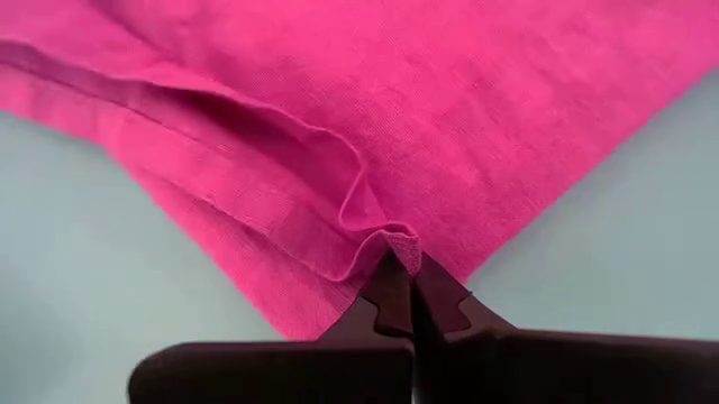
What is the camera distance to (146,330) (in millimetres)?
139

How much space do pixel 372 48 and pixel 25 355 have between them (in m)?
0.18

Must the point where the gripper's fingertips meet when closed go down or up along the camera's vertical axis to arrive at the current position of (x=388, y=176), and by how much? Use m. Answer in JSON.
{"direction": "up", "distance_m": 0.028}

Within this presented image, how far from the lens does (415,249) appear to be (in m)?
0.10

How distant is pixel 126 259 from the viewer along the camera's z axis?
0.461ft

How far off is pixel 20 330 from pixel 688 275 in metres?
0.25

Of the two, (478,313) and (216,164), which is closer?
(478,313)

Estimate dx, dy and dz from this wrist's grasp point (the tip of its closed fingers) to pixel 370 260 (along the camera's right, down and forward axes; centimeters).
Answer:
(-0.9, 0.1, 1.0)

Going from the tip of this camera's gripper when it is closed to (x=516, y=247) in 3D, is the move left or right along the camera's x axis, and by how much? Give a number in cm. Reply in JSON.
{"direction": "right", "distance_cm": 4.2}

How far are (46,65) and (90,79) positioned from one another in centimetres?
1.8

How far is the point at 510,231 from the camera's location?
12.5 cm

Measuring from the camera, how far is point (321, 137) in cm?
12.6

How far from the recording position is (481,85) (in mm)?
125

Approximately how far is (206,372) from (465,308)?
48 mm

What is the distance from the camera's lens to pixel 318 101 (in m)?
0.13

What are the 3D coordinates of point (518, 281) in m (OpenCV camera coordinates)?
(0.052, 0.027, 0.124)

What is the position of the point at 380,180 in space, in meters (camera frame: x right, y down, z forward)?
(0.005, -0.008, 0.127)

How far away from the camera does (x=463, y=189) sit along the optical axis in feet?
0.41

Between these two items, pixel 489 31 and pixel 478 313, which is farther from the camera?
pixel 489 31

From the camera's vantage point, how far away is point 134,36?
132mm

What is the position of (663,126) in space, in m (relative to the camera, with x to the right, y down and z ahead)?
(0.100, -0.026, 0.120)

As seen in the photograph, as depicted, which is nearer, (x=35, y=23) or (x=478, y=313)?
(x=478, y=313)

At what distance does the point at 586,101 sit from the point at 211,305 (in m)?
0.15

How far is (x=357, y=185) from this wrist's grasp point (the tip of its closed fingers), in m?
0.03

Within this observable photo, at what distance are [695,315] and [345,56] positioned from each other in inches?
5.72
